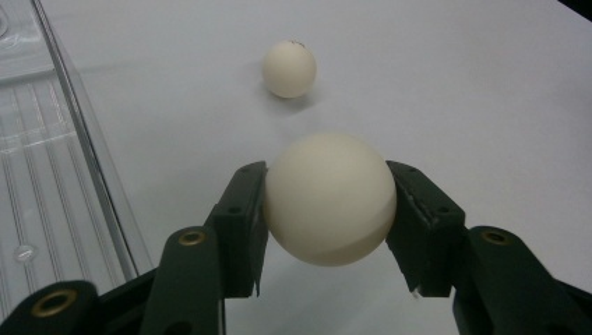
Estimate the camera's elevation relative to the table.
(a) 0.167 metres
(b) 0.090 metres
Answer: a
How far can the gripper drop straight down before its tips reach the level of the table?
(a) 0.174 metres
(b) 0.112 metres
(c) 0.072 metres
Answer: c
